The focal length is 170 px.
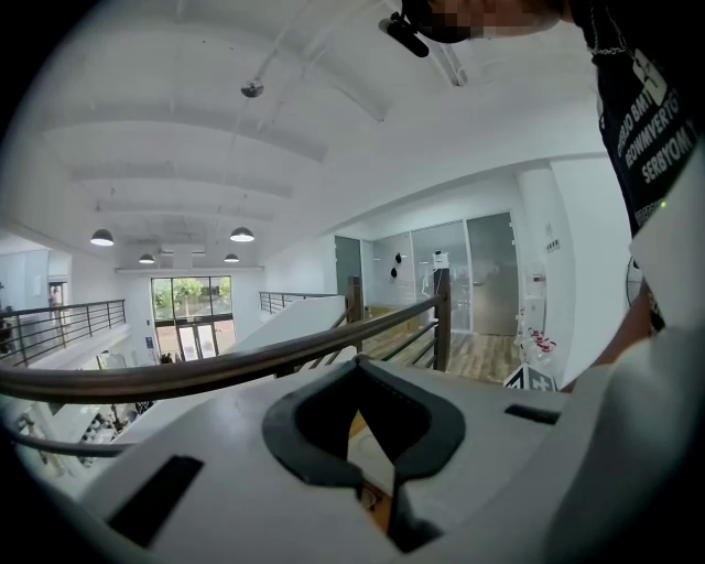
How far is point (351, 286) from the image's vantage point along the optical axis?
2.685 meters

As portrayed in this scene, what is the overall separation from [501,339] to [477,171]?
2977mm

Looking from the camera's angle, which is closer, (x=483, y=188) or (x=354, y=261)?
(x=483, y=188)

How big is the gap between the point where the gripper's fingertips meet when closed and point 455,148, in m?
2.237

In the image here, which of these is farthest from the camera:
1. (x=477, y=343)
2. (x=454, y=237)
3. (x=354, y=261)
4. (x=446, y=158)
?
(x=354, y=261)

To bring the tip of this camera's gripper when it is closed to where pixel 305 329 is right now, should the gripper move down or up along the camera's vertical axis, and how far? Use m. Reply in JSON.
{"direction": "down", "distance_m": 0.594}

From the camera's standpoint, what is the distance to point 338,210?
277.3 cm

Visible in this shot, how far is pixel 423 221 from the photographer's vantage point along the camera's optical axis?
375.5 cm

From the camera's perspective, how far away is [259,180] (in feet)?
11.254

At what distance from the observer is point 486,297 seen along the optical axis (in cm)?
292.8

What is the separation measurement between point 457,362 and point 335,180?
3678 millimetres

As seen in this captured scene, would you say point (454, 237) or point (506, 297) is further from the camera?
point (454, 237)

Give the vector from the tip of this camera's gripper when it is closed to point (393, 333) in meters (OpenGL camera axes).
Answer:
(0.919, -1.195, -3.728)

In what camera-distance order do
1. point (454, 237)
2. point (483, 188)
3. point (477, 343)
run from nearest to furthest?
point (483, 188) → point (477, 343) → point (454, 237)

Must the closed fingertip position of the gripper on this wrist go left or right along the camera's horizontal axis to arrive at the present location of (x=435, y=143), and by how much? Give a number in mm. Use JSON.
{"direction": "right", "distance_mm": 933}

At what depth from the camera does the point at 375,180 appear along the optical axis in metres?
2.171

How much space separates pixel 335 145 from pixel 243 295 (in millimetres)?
6964

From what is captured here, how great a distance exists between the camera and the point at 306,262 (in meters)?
4.125

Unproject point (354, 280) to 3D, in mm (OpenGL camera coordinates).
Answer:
(-14, 13, -2675)

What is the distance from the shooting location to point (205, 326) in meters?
5.803

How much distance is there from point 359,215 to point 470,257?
99.65 inches

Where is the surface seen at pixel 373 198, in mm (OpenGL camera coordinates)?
(268, 1168, -2213)

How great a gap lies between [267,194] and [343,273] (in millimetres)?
2935

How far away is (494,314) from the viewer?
2802 mm

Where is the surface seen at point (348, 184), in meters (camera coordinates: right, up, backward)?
(-0.107, 1.617, -2.556)

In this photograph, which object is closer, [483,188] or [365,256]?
[483,188]

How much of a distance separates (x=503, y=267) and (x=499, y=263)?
11.1 cm
